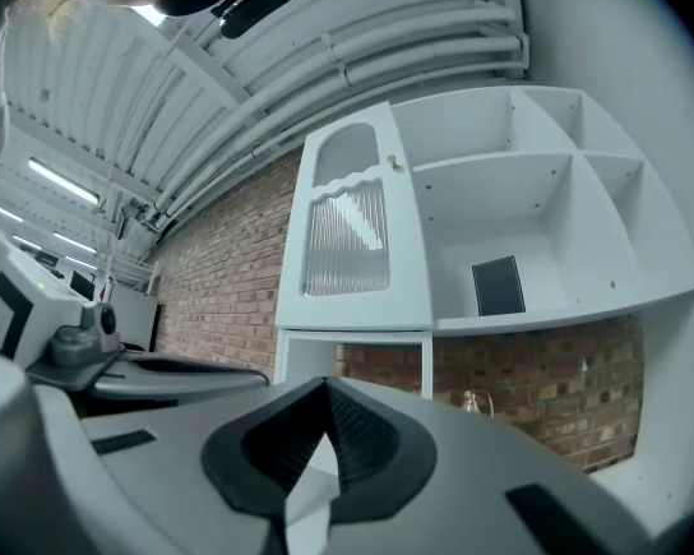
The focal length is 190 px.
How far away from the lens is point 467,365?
0.451 metres

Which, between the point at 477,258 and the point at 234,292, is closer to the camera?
the point at 477,258

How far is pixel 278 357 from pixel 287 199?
3.077ft

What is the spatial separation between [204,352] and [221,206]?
127.0 centimetres

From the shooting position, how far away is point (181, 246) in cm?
170.1

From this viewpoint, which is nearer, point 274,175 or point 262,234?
point 262,234

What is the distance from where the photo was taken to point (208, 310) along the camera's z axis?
41.18 inches

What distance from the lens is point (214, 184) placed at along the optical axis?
141.3 centimetres

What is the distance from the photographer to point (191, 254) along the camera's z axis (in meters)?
1.464

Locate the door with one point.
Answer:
(352,236)

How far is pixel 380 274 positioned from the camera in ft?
1.064

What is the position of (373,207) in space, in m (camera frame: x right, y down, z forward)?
(0.053, -0.140, 0.375)

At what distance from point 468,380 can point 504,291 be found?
283 millimetres

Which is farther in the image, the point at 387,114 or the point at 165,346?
the point at 165,346

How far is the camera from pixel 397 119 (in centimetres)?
50.9

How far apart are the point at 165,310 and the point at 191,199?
3.793ft

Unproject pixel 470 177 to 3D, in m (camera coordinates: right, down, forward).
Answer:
(0.274, -0.220, 0.367)

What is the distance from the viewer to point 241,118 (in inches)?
36.60
